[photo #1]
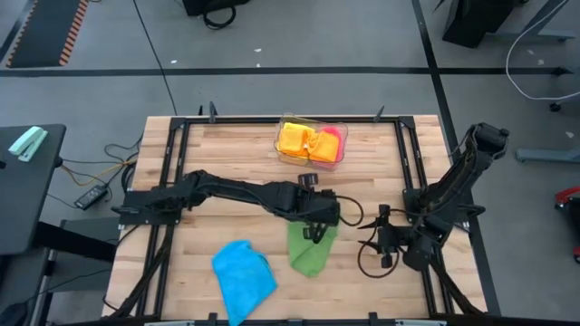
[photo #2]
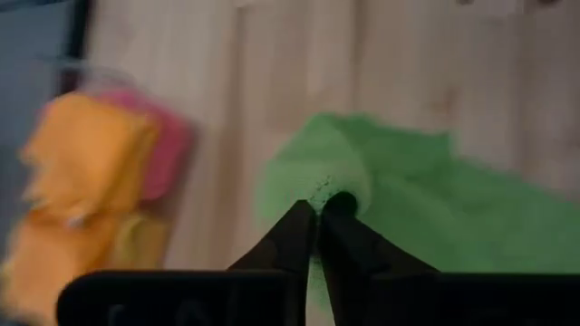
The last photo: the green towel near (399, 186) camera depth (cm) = 25
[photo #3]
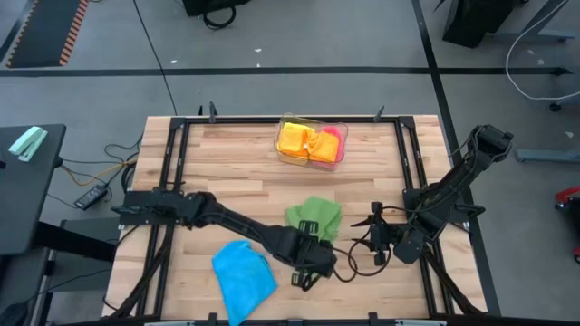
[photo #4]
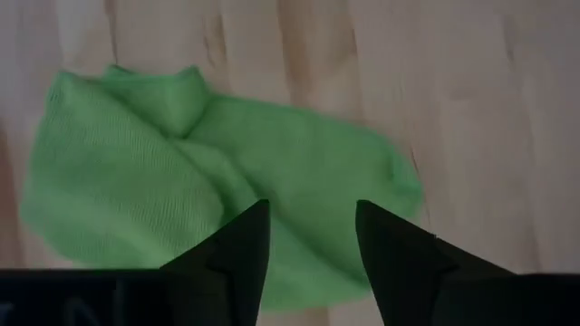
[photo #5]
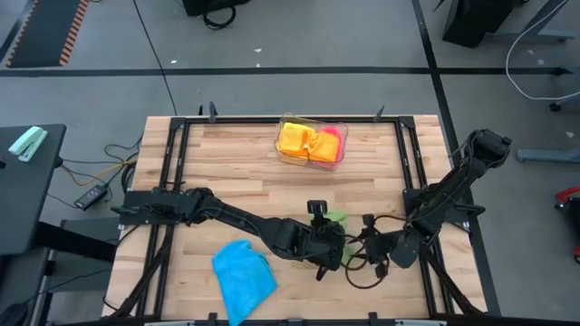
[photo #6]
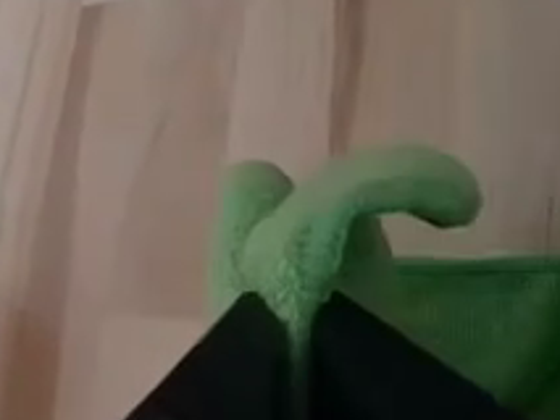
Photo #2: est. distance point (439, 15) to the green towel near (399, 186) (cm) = 16
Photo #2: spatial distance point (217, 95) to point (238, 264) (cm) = 30
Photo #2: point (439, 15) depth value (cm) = 26
